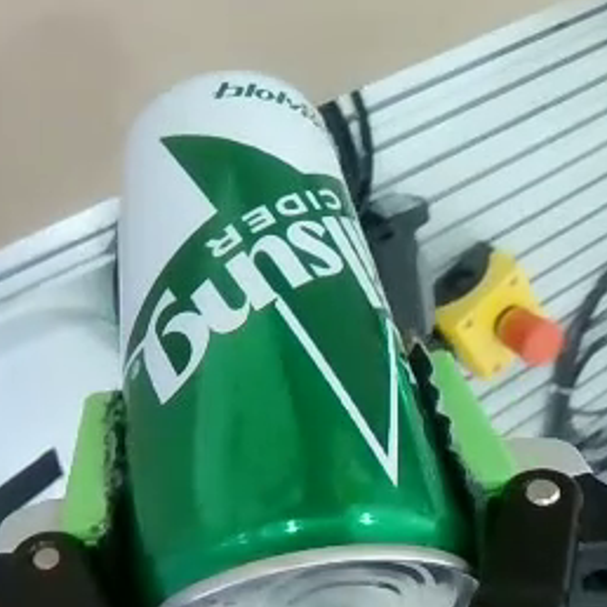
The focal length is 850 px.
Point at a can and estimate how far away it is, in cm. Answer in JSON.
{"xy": [299, 528], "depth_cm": 10.5}
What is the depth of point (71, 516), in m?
0.12
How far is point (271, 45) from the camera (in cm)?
40.7
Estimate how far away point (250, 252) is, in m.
0.15
